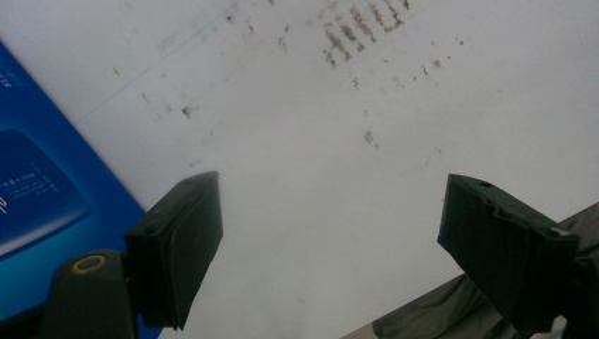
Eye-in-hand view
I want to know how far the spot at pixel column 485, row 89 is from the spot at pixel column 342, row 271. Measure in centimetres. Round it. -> 19 cm.
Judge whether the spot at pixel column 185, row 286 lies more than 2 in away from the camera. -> Yes.
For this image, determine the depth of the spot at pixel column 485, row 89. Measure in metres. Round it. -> 0.24 m.
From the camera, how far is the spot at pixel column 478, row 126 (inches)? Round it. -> 10 in.
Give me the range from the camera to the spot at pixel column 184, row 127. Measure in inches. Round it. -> 9 in.
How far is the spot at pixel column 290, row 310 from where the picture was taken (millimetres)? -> 289 mm.
